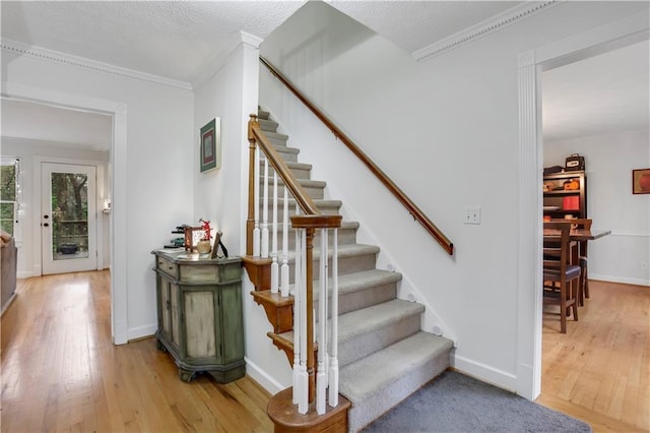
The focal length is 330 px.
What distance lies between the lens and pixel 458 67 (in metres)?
2.26

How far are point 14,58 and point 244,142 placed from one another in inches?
73.1

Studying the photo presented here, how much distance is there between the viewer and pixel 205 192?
2.98 m

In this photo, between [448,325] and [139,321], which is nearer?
[448,325]

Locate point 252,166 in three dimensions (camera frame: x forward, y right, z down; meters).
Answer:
(2.33, -0.51, -0.35)

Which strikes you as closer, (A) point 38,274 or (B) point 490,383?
(B) point 490,383

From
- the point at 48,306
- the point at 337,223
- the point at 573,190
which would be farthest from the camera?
the point at 573,190

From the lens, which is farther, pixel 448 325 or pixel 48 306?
pixel 48 306

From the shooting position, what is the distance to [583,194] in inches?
218

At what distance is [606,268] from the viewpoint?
5.48 m

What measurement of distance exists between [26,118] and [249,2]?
4.37m

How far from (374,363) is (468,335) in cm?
72

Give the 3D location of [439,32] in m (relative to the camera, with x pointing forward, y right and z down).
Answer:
(2.21, 0.76, -1.23)

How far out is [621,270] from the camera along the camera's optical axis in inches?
210

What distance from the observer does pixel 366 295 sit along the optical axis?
2.40 meters

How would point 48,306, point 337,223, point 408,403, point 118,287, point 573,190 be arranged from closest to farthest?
point 337,223
point 408,403
point 118,287
point 48,306
point 573,190

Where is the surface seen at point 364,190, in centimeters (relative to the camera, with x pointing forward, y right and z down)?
(292, 34, -23)

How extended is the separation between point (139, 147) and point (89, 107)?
1.54ft

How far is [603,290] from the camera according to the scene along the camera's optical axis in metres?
4.81

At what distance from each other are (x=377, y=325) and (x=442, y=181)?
1.09 m

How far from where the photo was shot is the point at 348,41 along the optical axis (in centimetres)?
307

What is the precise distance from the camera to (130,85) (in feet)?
9.66

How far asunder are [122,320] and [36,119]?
3535 millimetres
